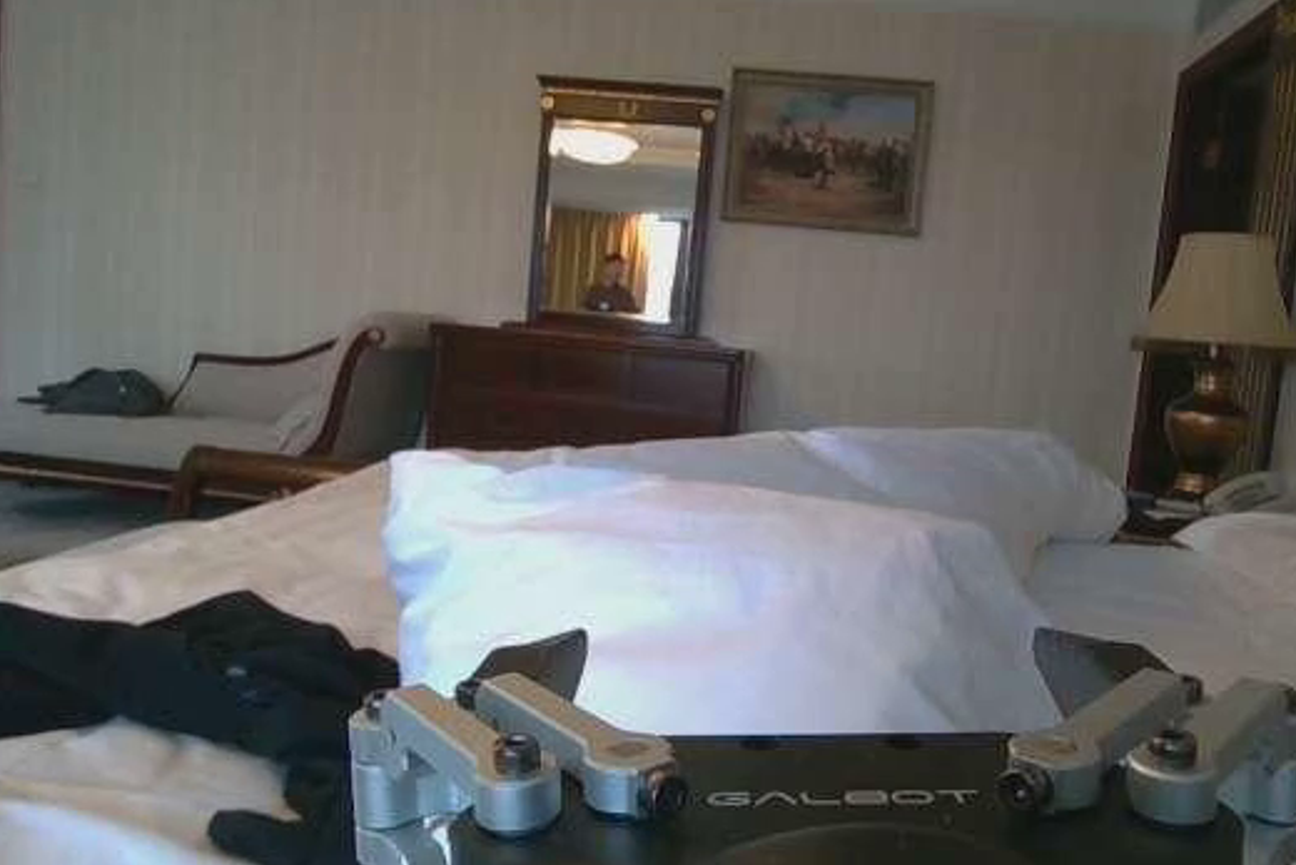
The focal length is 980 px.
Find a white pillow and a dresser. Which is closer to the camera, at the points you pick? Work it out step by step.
White pillow: pixel (741, 609), depth ≈ 49.1 cm
Dresser: pixel (519, 385), depth ≈ 348.3 cm
Depths: 49.1 < 348.3
Answer: white pillow
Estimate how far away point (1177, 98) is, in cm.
361.6
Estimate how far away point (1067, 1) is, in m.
3.68
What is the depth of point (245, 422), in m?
3.73
